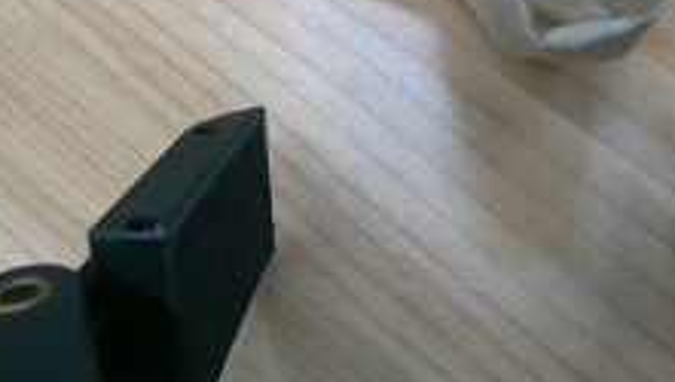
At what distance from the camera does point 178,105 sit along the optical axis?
0.408 ft

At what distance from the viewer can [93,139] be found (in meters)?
0.123

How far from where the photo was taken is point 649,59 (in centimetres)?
11.8

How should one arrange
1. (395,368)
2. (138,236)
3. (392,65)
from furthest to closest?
(392,65), (395,368), (138,236)

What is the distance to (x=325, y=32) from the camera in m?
0.128

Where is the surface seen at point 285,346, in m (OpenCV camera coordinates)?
(-0.007, 0.023, 0.102)

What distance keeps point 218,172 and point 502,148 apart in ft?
0.185

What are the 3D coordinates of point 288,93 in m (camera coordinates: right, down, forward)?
(-0.009, -0.018, 0.123)

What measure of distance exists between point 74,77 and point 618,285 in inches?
4.10

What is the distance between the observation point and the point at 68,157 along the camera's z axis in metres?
0.122

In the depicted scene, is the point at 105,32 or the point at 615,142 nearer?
the point at 615,142

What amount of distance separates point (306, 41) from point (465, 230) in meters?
0.049

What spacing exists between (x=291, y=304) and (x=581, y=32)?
5.9 centimetres

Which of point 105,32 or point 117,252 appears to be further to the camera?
point 105,32

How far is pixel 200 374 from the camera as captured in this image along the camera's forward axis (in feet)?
0.234

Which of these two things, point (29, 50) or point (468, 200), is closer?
point (468, 200)

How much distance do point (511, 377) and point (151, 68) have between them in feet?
0.279

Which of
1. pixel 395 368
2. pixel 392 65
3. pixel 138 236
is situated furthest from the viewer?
pixel 392 65

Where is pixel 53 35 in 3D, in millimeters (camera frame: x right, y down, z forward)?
(-56, -31, 136)

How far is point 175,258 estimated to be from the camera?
0.212ft

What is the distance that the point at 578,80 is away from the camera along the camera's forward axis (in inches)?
4.59

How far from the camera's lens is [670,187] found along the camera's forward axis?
10.5 cm

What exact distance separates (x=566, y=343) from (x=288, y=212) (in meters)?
0.048
